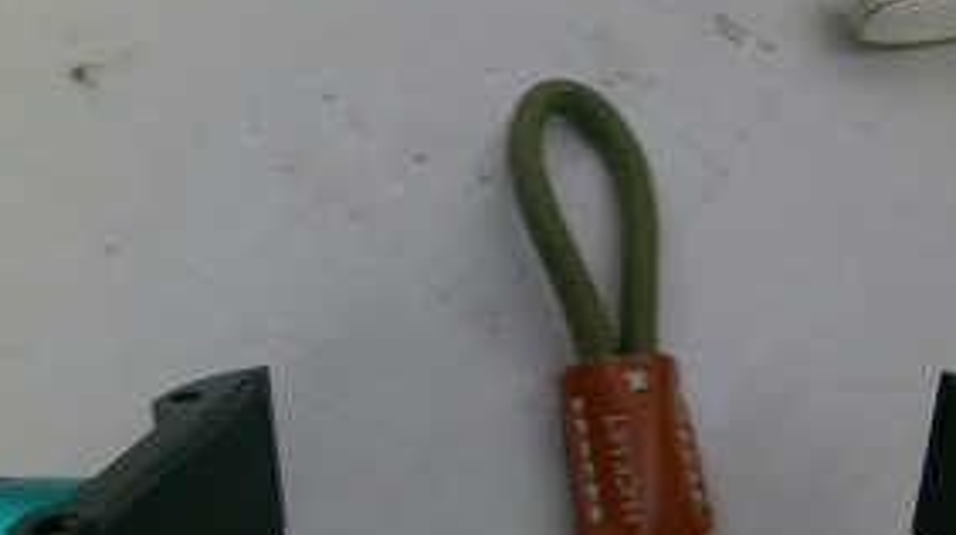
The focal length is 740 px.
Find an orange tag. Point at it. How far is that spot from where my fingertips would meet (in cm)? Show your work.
Where the fingertips would meet: at (588, 414), depth ≈ 11.4 cm
Orange tag: at (639, 482), depth ≈ 12.2 cm
Ahead = object depth - fingertip depth = 12.2 - 11.4 = 0.8 cm
Right of the fingertips ≈ 0.9 cm
Down from the fingertips ≈ 1.2 cm
Total distance = sqrt(ahead^2 + right^2 + down^2) = sqrt(0.8^2 + 0.9^2 + 1.2^2) = 1.7 cm
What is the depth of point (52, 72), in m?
0.16
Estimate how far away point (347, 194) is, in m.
0.15
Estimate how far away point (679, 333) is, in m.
0.15
